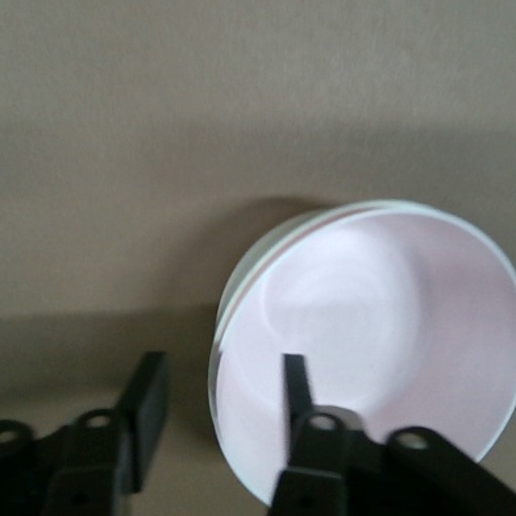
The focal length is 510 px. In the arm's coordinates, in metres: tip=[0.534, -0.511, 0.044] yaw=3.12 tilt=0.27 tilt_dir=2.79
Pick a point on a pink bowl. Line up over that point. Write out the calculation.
Pink bowl: at (395, 323)
Where the gripper would land: (223, 402)
Gap right in the picture ≈ 0.080 m
Gap up in the picture ≈ 0.004 m
Picture right, in the arm's axes = (cos(yaw), sin(yaw)) = (cos(3.12), sin(3.12)) = (-1.000, 0.022)
Picture up, in the arm's axes = (-sin(yaw), cos(yaw)) = (-0.022, -1.000)
Move = gap right × picture right + gap up × picture up = 0.080 × (-1.000, 0.022) + 0.004 × (-0.022, -1.000) = (-0.080, -0.002) m
Target = tip + move = (0.534, -0.511) + (-0.080, -0.002) = (0.454, -0.513) m
Length of the move = √((-0.080)² + (-0.002)²) = 0.080 m
Already lined up (within 0.02 m)? 0.080 ≥ 0.02, so no
